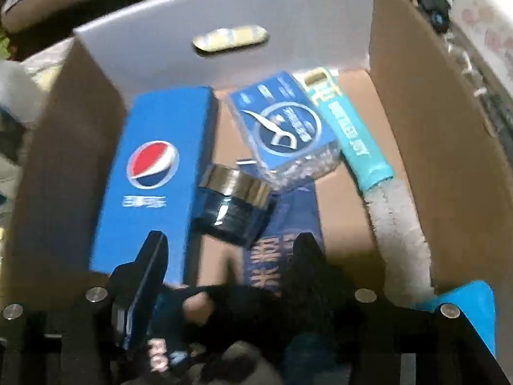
- If you guide a person sharing the camera's view toward the blue package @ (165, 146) by clock directions, with 12 straight ahead, is it closer to 9 o'clock or 3 o'clock? Answer in JSON.
- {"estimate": "9 o'clock"}
- Which direction, right or left, would you tug the blue package to get it farther from the middle of the image? Answer in JSON.
- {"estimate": "left"}
